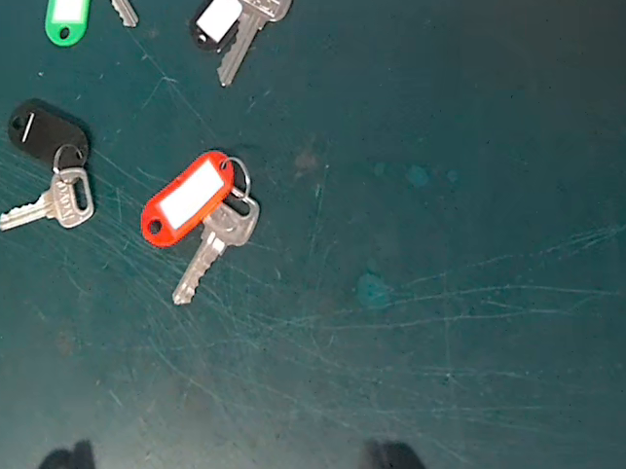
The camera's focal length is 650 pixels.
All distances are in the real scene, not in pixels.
how far pixel (x=446, y=70) from pixel (x=472, y=423) Answer: Best guess: 0.125m.
Find the depth of pixel (x=446, y=70). Answer: About 0.271m from the camera.
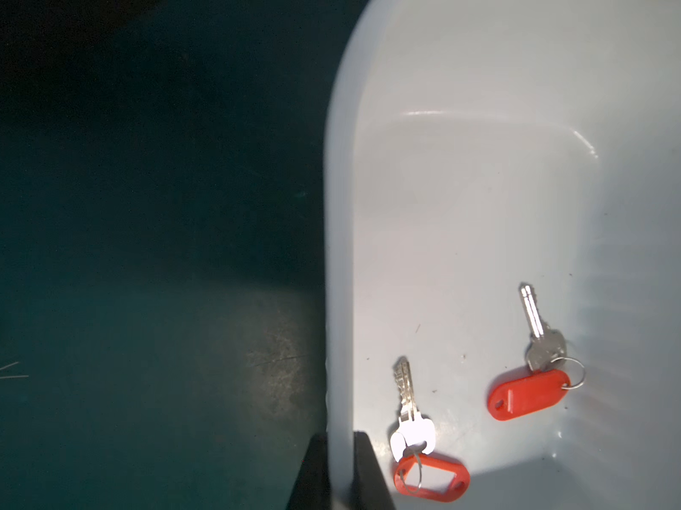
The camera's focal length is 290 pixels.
how far pixel (x=541, y=102) from pixel (x=483, y=432) Answer: Best guess: 0.159m.
Find the depth of pixel (x=483, y=432). Answer: About 0.159m from the camera.
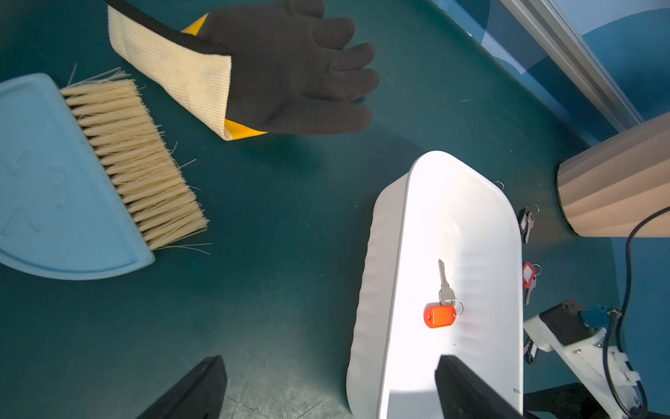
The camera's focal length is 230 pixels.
how far pixel (x=80, y=148) from pixel (x=476, y=104) Answer: Best guess: 0.444m.
Find the depth of pixel (x=476, y=104). Answer: About 0.352m from the camera.
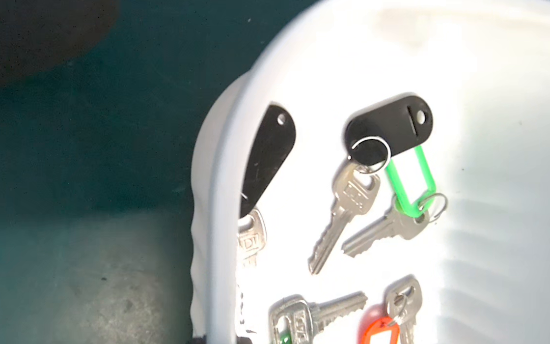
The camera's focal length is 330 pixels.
how far pixel (x=391, y=51) from pixel (x=44, y=128) Answer: Best guess: 0.140m.
Find the depth of pixel (x=391, y=51). Answer: About 0.147m from the camera.
